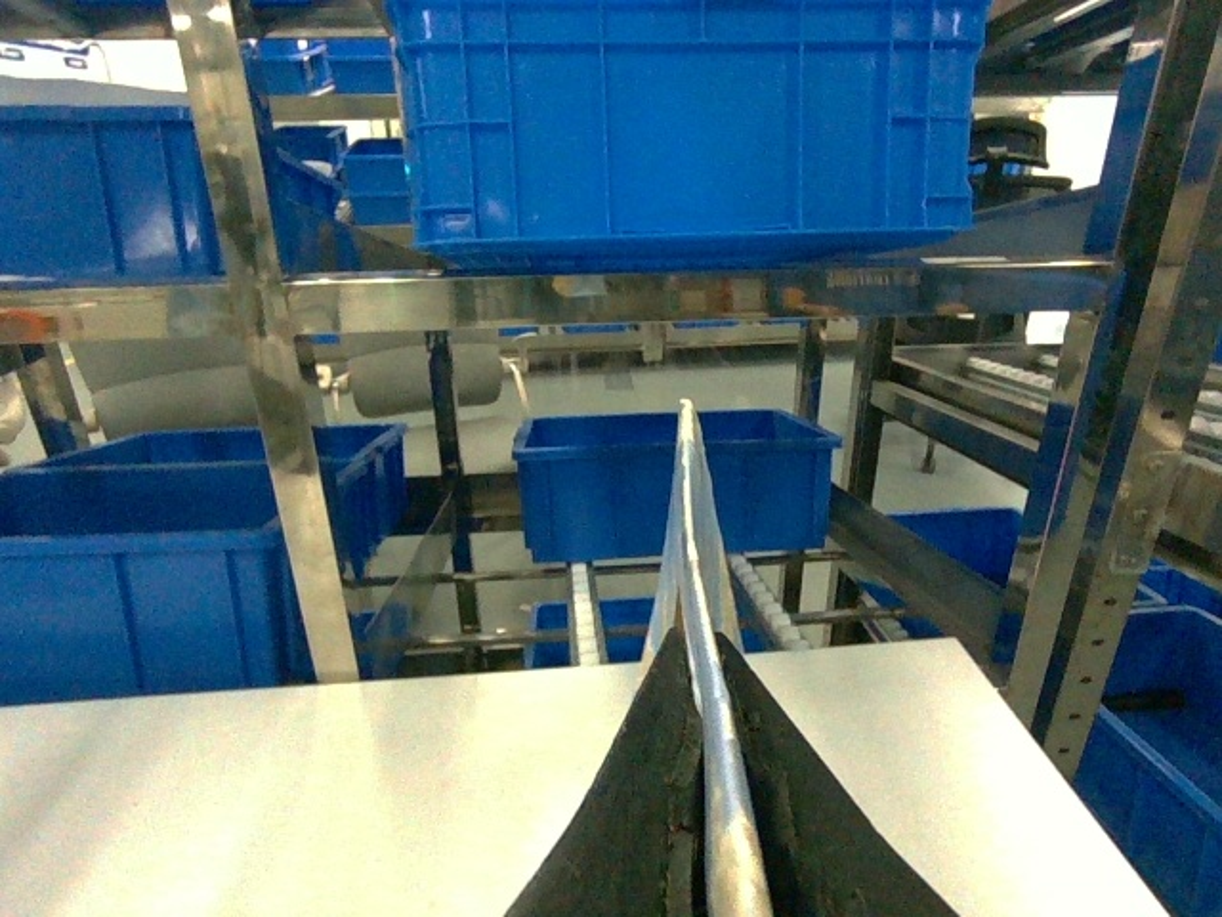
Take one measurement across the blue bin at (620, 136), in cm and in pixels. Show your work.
Physical span ≈ 39.2 cm
Opposite edges: (409, 136), (969, 136)
Span in pixels = 969 − 409 = 560 px
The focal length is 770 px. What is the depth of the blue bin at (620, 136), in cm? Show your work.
Distance = focal length × physical span ÷ span in pixels = 770 × 39.2 ÷ 560 = 53.9 cm
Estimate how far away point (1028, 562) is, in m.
0.71
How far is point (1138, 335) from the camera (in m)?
0.64
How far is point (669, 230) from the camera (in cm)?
53.1
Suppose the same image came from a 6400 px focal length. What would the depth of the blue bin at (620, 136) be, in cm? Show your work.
Distance = focal length × physical span ÷ span in pixels = 6400 × 39.2 ÷ 560 = 448.0 cm
